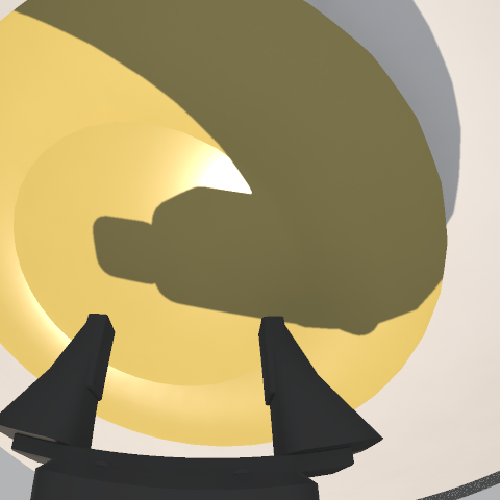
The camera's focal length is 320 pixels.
the plate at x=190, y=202 distance from fingertips ... 4 centimeters
lateral gap from the jaws to the point at x=18, y=134 ... Left by 7 centimeters
TCP to the point at x=256, y=239 along tool axis ... 2 centimeters
end effector lateral offset to the point at x=256, y=239 ... Right by 3 centimeters
the point at x=18, y=134 distance along gripper axis ... 4 centimeters
